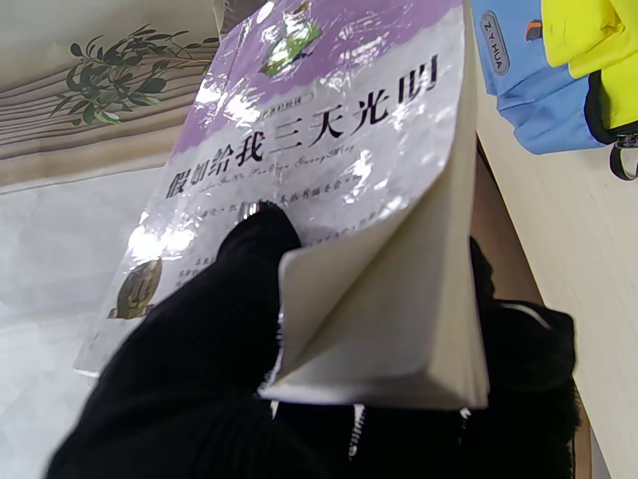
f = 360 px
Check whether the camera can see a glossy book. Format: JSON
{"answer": true}
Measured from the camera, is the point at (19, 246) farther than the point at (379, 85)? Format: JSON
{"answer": true}
